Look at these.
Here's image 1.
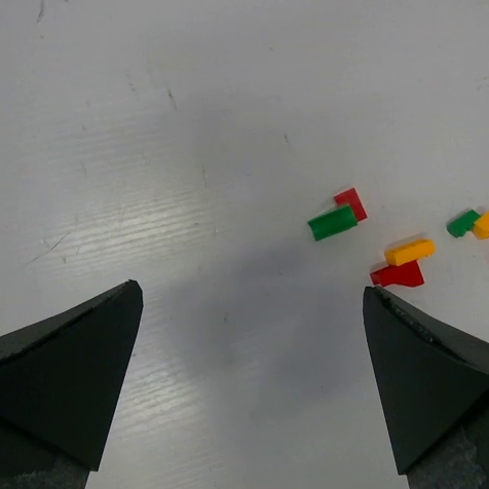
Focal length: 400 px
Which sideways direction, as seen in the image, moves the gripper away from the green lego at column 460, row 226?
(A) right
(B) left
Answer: (B) left
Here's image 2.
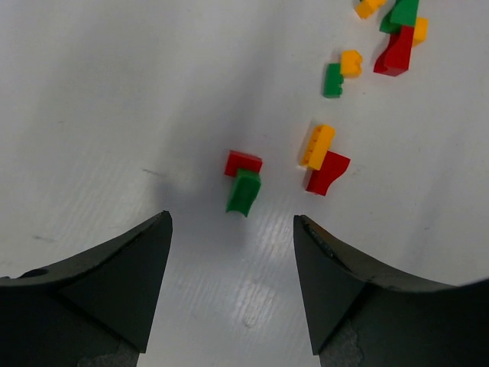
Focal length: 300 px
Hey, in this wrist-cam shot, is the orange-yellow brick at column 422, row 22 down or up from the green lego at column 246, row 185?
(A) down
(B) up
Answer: (B) up
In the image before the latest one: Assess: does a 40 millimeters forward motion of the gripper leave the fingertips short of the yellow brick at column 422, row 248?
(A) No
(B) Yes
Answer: (B) Yes
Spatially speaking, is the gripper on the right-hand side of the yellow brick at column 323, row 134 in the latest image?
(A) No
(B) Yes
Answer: (A) No
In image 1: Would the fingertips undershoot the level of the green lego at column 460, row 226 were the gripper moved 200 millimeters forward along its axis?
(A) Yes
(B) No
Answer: (B) No
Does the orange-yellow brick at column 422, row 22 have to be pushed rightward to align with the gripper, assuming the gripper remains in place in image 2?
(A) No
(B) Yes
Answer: (A) No
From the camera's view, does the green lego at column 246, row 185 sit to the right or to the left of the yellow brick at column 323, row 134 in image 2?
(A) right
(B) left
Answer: (B) left
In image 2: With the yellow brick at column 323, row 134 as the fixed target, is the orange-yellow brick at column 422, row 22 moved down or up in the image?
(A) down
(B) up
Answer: (A) down
